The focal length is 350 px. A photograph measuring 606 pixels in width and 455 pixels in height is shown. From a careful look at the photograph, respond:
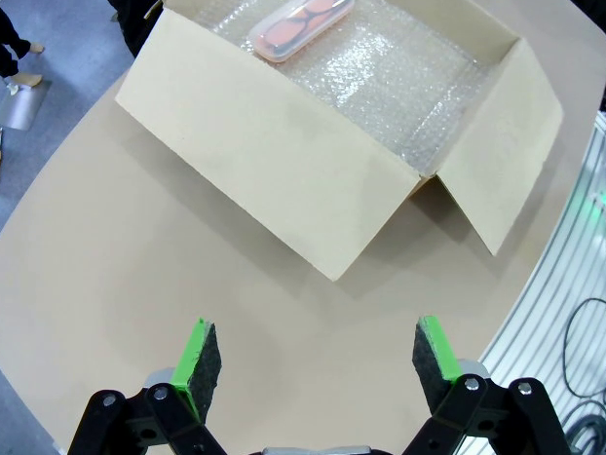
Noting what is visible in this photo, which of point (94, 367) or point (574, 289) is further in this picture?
point (574, 289)

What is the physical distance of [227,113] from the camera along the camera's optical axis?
333mm

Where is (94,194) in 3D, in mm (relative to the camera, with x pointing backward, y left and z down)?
(-396, 267, -43)

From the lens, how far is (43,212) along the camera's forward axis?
15.36 inches

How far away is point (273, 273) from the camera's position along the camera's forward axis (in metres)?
0.38

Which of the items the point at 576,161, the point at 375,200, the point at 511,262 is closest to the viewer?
the point at 375,200

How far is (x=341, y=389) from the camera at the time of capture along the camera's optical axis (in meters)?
0.36

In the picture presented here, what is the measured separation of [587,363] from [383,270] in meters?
0.53

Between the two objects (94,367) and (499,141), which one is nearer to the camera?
(499,141)

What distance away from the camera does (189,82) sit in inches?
13.37

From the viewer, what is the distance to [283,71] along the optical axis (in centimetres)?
41.1

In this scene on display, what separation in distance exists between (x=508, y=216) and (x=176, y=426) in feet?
1.19

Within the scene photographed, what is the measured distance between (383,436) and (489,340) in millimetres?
168

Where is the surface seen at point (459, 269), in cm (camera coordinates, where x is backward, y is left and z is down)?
(-38.3, -18.2, 4.9)

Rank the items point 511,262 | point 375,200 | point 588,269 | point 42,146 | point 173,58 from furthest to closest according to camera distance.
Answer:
point 42,146 > point 588,269 > point 511,262 > point 173,58 > point 375,200

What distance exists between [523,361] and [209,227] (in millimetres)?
536

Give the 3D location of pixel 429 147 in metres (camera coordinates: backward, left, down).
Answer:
(-0.393, -0.149, -0.095)

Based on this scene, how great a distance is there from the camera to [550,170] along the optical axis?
1.339 ft

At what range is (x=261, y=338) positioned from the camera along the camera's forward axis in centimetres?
36.7

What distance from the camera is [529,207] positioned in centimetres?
39.8

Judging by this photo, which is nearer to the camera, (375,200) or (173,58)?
(375,200)

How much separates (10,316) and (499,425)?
21.59 inches

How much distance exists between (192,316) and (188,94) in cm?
24.1
